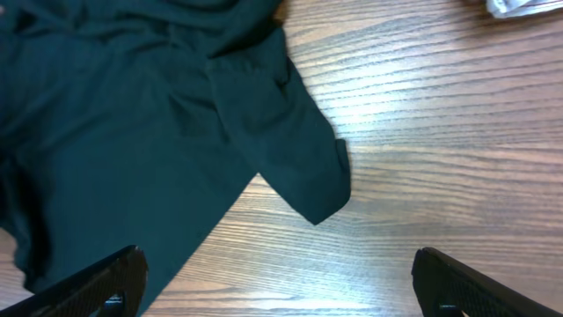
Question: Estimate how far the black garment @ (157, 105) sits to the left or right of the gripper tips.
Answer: 0.15 m to the left

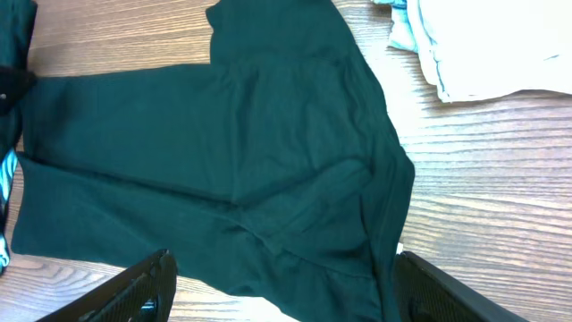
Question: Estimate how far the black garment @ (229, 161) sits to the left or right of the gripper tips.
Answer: 0.08 m to the left

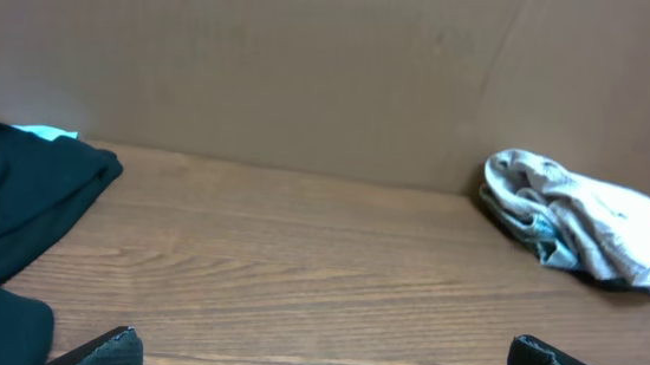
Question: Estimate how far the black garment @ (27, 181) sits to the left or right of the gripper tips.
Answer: 0.31 m to the left

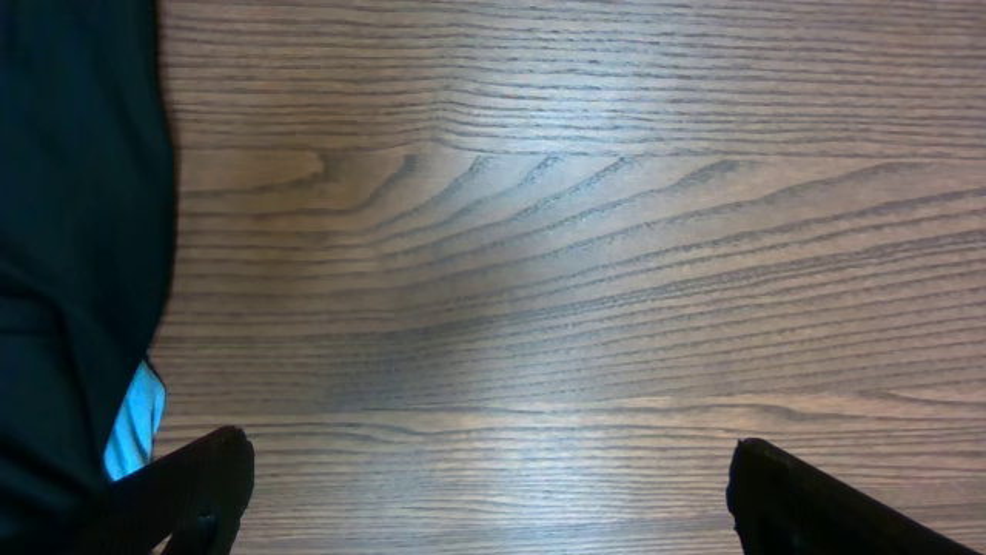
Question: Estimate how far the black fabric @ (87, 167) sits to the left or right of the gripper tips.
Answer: 0.16 m to the left

